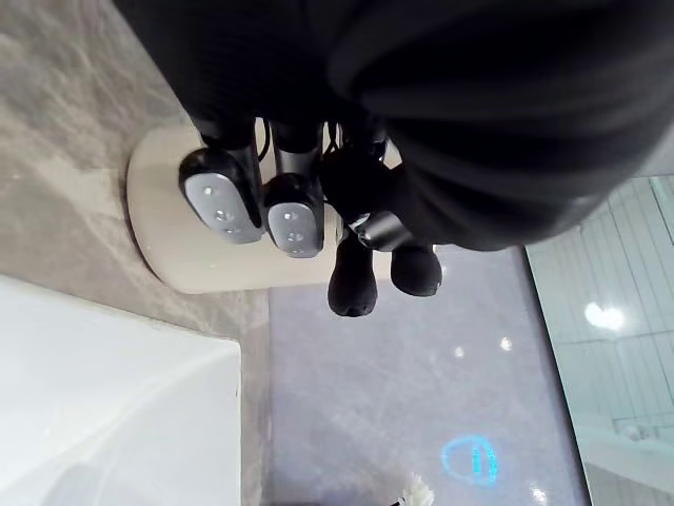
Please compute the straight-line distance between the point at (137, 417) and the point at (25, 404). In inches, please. 1.9
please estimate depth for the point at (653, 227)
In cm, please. 36.8
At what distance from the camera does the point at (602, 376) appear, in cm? 32.1
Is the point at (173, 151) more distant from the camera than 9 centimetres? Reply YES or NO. YES
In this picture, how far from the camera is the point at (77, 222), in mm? 124
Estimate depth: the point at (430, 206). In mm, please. 80
